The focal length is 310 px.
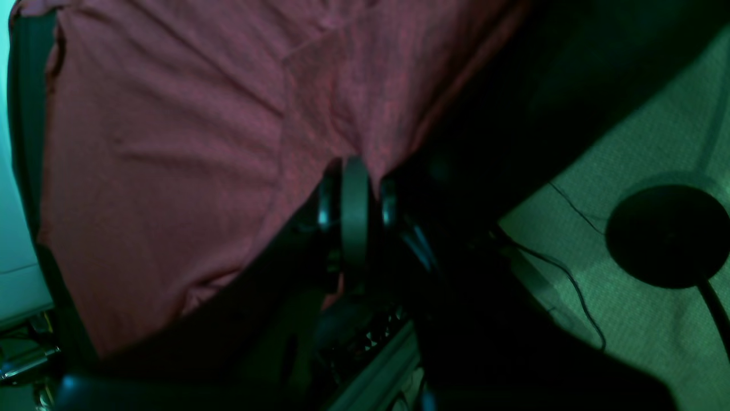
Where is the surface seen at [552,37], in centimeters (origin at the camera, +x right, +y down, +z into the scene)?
(6.4, -5.8, 10.7)

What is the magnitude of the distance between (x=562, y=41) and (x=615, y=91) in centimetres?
2.4

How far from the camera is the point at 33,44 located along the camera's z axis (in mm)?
367

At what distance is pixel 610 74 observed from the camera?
0.101 m

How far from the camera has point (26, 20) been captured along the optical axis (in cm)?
36.8

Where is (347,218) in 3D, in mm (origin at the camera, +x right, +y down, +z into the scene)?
(-5, 4, 90)

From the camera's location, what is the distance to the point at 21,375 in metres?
0.721

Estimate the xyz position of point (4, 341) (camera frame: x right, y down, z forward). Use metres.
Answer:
(-0.868, 0.325, 0.729)

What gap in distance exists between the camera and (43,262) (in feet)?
1.979

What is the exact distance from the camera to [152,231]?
0.950ft

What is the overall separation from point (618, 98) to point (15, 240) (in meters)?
0.934

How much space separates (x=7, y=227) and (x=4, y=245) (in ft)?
0.117

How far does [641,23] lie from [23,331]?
1197mm

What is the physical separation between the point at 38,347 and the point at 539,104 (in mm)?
1168

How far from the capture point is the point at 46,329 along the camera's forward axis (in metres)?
0.735

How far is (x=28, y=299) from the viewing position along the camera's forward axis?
606 millimetres

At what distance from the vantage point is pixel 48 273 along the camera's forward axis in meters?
0.610
